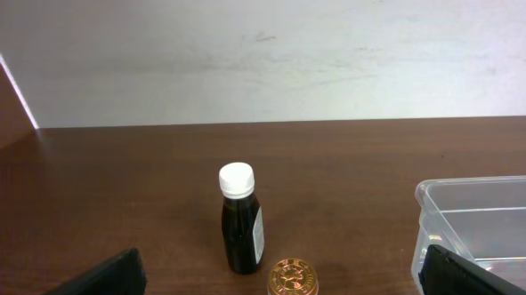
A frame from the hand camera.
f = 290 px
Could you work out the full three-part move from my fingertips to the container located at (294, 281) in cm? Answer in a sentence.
For the jaws to reach the container located at (294, 281), they need to travel 0.8 cm to the right, 11.2 cm down and 9.0 cm forward.

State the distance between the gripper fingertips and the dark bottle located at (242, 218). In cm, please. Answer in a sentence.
Measured from the fingertips, the dark bottle located at (242, 218) is 16.8 cm away.

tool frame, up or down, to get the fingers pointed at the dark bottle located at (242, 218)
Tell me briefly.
Move the gripper down.

